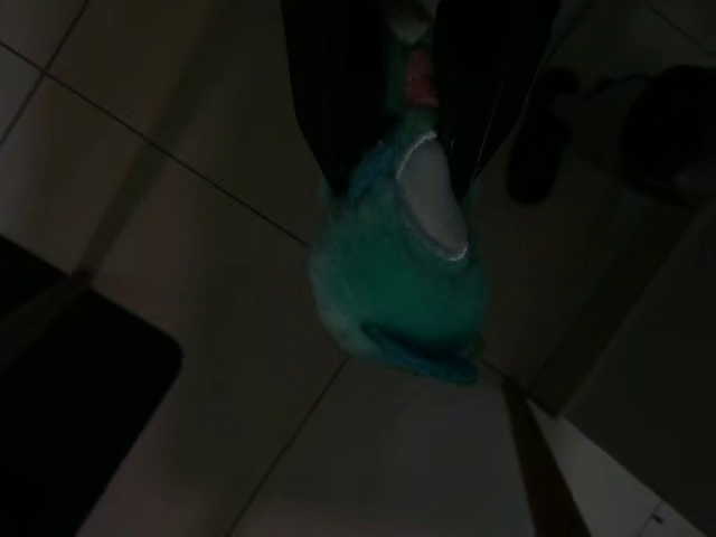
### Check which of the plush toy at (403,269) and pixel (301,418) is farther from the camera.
Pixel (301,418).

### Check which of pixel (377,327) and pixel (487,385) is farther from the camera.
Pixel (487,385).

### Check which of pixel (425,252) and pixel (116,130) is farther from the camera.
Pixel (116,130).

